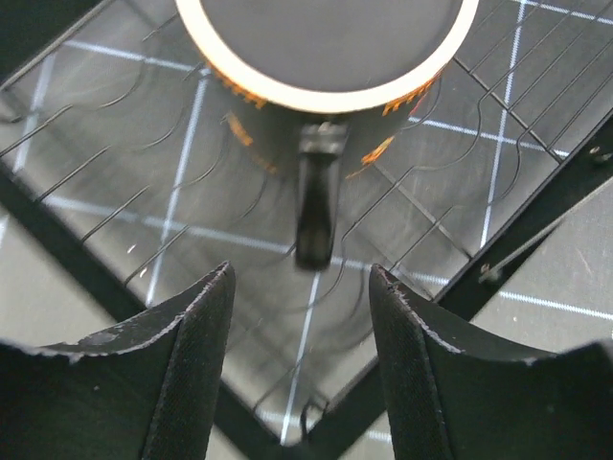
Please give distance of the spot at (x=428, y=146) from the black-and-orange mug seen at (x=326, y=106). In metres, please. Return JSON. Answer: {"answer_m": 0.164}
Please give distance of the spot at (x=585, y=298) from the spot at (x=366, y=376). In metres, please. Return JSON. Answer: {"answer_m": 0.169}
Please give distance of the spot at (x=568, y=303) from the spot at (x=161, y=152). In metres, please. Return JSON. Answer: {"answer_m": 0.298}
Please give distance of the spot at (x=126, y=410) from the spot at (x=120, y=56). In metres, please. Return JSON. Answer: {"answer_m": 0.263}
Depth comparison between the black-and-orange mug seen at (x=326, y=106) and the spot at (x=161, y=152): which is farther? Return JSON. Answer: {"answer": "spot at (x=161, y=152)"}
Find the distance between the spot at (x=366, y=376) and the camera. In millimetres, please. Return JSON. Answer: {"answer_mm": 221}
